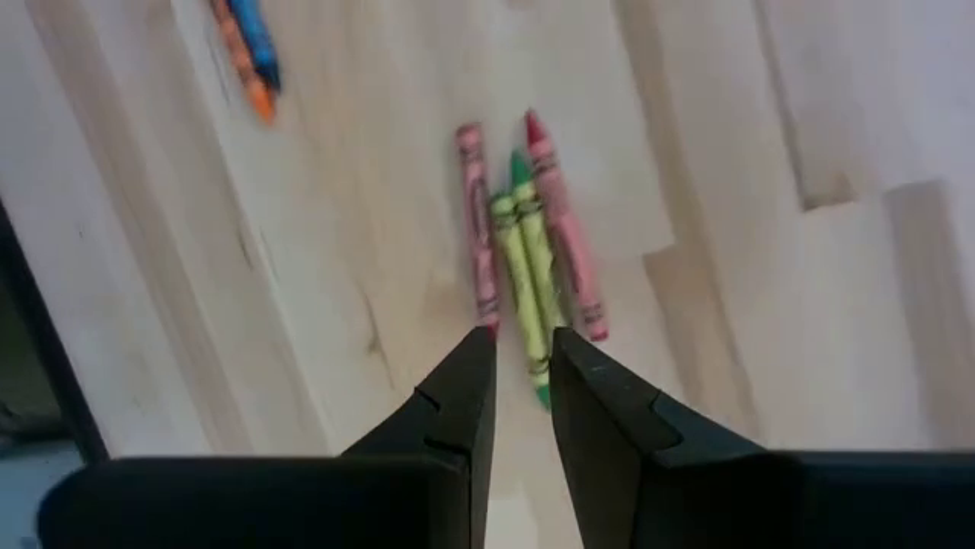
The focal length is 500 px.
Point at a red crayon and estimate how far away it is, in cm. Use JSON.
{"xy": [559, 218], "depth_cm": 19.2}
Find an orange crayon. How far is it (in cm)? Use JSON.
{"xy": [259, 93], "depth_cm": 20.9}
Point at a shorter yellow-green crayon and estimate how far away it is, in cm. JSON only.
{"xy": [503, 205], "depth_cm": 19.3}
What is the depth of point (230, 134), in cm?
22.2
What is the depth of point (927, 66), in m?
0.16
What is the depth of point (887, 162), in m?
0.17
